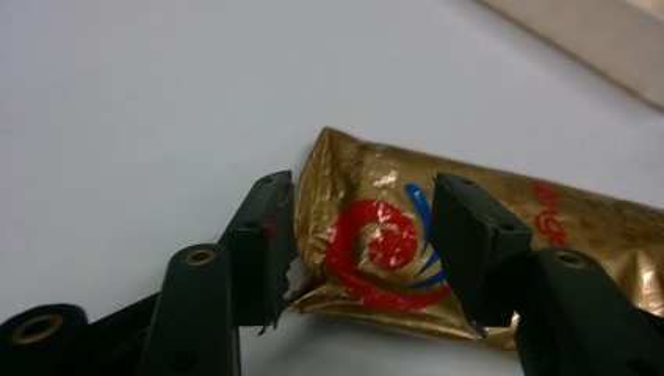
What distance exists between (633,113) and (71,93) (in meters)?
0.359

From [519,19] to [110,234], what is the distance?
328 mm

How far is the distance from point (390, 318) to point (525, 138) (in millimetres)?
155

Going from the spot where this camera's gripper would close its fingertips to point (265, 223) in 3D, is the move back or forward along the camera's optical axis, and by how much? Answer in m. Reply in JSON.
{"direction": "back", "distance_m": 0.038}

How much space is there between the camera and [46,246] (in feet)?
0.447

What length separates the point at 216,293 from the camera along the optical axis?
0.061 metres

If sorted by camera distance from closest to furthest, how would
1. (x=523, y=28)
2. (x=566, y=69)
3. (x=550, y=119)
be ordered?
(x=550, y=119) < (x=566, y=69) < (x=523, y=28)

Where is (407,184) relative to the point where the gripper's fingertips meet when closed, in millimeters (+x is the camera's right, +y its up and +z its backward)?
(23, 9, -34)

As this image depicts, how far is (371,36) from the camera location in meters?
0.251

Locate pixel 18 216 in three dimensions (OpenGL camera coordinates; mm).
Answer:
(-132, -12, -141)

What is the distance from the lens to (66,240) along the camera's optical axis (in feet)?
0.455

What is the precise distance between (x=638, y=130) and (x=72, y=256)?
1.087ft

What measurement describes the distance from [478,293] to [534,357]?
1.6cm

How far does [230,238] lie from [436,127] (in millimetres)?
164

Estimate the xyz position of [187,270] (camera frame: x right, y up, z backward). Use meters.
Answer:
(-0.028, -0.016, -0.067)

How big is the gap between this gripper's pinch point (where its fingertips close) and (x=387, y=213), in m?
0.026

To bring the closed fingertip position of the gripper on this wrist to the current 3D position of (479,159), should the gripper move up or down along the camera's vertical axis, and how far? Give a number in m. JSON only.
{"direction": "up", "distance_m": 0.024}

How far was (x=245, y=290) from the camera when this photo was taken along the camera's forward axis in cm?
7.5

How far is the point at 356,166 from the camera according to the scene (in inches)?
5.95

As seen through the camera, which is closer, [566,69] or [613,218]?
[613,218]

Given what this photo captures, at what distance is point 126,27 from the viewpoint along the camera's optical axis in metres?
0.221

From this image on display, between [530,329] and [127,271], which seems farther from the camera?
[127,271]

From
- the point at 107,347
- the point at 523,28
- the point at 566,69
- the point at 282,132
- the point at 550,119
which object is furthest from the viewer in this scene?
the point at 523,28

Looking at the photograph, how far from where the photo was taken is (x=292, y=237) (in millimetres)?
106

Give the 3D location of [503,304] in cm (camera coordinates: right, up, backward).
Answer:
(3.9, -2.6, -7.7)

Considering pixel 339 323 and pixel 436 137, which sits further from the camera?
pixel 436 137

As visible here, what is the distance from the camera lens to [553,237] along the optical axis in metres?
0.139
